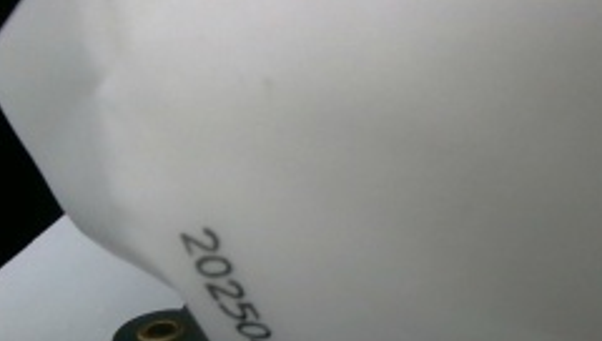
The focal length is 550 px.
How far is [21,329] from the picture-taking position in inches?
12.54

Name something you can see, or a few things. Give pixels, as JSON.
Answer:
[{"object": "pouch", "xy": [487, 169]}]

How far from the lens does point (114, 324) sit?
0.275 metres

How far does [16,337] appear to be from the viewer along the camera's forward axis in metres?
0.316

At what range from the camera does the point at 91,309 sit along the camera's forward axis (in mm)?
295

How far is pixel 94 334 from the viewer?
277mm

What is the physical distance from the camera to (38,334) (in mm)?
305
